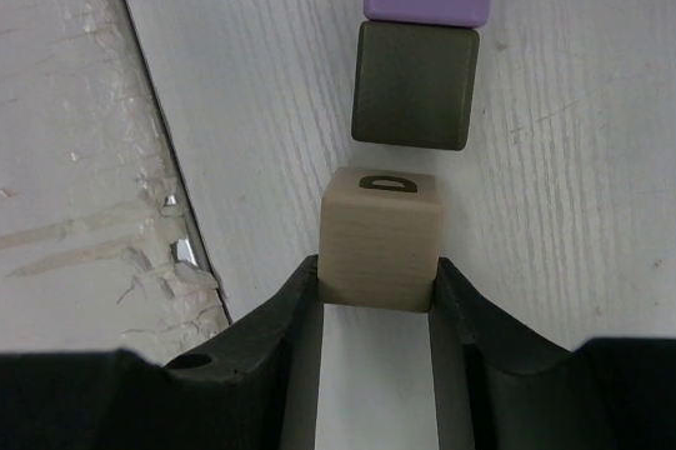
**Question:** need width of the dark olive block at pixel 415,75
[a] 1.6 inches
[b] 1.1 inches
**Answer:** [b] 1.1 inches

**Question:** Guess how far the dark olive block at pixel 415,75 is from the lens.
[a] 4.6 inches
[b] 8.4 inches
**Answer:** [a] 4.6 inches

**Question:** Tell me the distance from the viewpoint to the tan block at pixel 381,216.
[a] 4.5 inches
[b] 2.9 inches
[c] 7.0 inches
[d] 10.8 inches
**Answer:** [a] 4.5 inches

